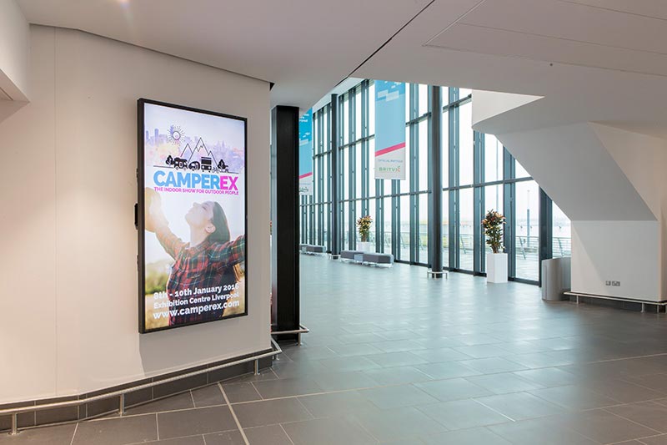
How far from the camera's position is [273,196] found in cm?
661

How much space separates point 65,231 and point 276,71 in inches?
103

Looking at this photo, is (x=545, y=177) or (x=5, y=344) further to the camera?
(x=545, y=177)

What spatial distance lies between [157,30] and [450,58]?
2824mm

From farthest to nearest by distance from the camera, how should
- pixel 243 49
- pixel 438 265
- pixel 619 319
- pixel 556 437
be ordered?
pixel 438 265, pixel 619 319, pixel 243 49, pixel 556 437

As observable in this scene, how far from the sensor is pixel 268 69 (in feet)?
16.9

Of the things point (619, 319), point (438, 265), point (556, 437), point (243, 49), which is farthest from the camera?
point (438, 265)

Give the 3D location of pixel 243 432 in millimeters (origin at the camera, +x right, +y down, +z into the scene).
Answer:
(-715, 1654, 3846)

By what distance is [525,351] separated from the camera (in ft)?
20.8

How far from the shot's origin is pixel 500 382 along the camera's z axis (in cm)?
507

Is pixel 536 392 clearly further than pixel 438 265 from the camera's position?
No

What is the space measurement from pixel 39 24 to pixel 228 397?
363 cm

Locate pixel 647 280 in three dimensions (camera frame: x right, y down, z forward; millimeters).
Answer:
(6009, 1117, 9312)

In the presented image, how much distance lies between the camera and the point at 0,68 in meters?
3.26

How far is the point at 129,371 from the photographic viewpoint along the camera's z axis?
4395 millimetres

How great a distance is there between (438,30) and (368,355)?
3.88 meters

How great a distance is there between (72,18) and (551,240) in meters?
12.0

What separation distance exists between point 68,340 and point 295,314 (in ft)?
10.2

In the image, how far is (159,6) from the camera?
3625mm

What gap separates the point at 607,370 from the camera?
5535 mm

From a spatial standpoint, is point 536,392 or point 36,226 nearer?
point 36,226

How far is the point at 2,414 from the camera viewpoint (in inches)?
151

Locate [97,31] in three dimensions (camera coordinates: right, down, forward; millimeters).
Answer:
(-1984, -1608, 4098)
